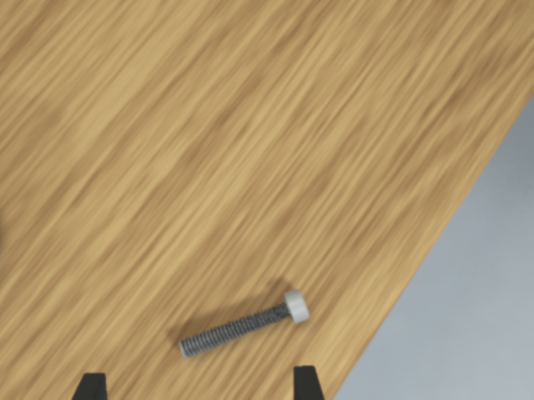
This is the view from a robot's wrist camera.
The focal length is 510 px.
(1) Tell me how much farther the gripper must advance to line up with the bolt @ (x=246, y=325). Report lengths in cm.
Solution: 23.6cm.
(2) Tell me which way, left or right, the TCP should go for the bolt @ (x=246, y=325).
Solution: Right.
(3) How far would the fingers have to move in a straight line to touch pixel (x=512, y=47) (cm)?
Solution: 44.5cm.
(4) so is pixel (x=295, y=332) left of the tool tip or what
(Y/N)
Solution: N.
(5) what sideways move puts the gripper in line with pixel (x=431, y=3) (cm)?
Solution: 19.9cm right.
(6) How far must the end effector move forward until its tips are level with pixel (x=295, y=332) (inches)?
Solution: 9.7in.
